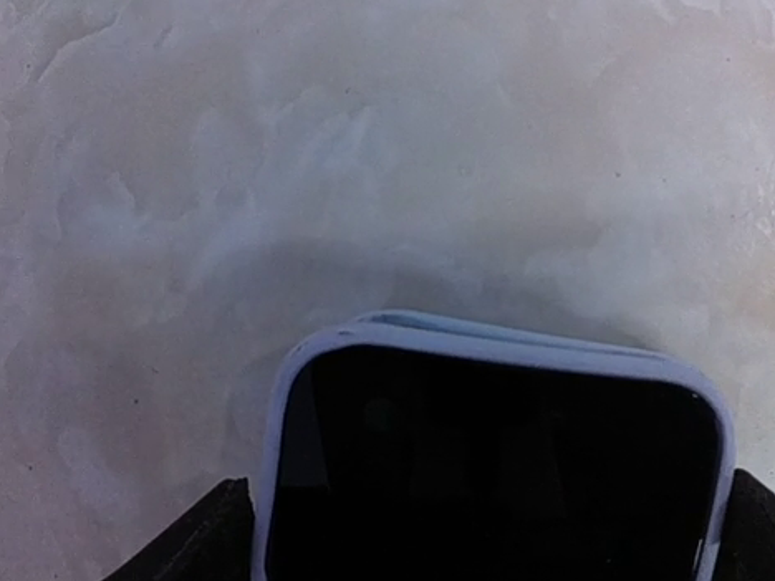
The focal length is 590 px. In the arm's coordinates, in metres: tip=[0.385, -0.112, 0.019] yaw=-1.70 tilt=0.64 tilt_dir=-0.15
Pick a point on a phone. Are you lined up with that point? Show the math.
Phone: at (449, 485)
Where the gripper would land if it went straight down: (482, 512)
Error right in the picture ≈ -0.005 m
Error up in the picture ≈ 0.008 m
Picture right, in the arm's axes = (cos(yaw), sin(yaw)) = (cos(-1.70), sin(-1.70)) = (-0.129, -0.992)
Picture up, in the arm's axes = (-sin(yaw), cos(yaw)) = (0.992, -0.129)
Move = error right × picture right + error up × picture up = -0.005 × (-0.129, -0.992) + 0.008 × (0.992, -0.129) = (0.009, 0.004) m
New position = tip + move = (0.385, -0.112) + (0.009, 0.004) = (0.394, -0.108) m
Distance to move = √(0.009² + 0.004²) = 0.010 m
Lined up (within 0.02 m)? 0.010 < 0.02, so yes
